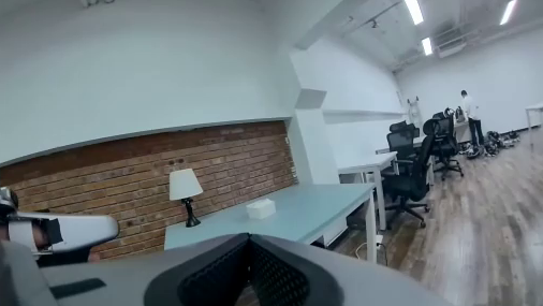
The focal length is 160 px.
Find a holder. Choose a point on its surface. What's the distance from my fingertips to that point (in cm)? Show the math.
Where the fingertips would meet: pixel (241, 233), depth ~ 10.7 cm
Holder: pixel (259, 206), depth ~ 84.1 cm
Forward = object depth - fingertip depth = 84.1 - 10.7 = 73.4 cm
Right of the fingertips ~ 4.6 cm
Down from the fingertips ~ 21.2 cm
Straight-line distance = sqrt(forward**2 + right**2 + down**2) = sqrt(73.4**2 + 4.6**2 + 21.2**2) = 76.5 cm
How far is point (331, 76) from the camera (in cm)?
204.4
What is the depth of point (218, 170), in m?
1.261
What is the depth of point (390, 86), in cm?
353.3
